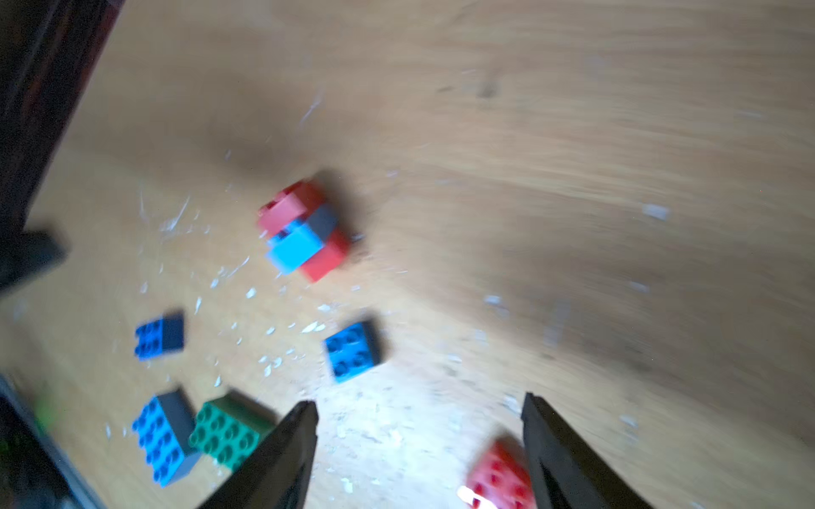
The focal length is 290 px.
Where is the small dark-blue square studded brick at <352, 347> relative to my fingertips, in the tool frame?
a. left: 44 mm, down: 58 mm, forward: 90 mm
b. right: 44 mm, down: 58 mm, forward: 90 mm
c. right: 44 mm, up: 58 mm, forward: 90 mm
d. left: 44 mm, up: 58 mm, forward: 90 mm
a. left: 44 mm, down: 58 mm, forward: 90 mm
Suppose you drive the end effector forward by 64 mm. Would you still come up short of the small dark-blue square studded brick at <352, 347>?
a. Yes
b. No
a. Yes
